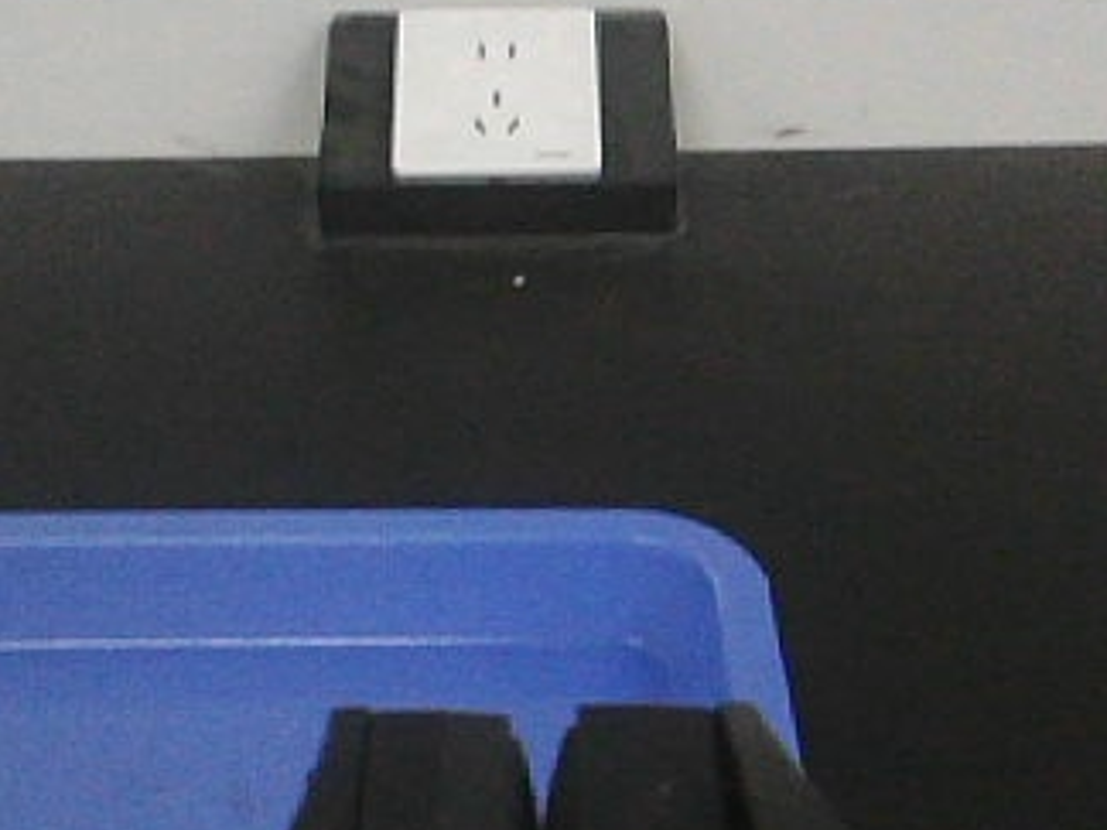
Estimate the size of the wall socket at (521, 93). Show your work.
Physical size: about 8.5 cm
Endpoints: (394, 93), (599, 93)
Size in pixels = 599 - 394 = 205 px
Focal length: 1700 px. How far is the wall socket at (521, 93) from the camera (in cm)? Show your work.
Depth = focal length * physical size / size in pixels = 1700 * 8.5 / 205 = 70.5 cm
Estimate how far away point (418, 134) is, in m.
0.693
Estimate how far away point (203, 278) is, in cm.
66.1
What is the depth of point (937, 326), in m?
0.620
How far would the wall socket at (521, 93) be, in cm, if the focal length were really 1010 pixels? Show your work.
Depth = focal length * physical size / size in pixels = 1010 * 8.5 / 205 = 41.9 cm
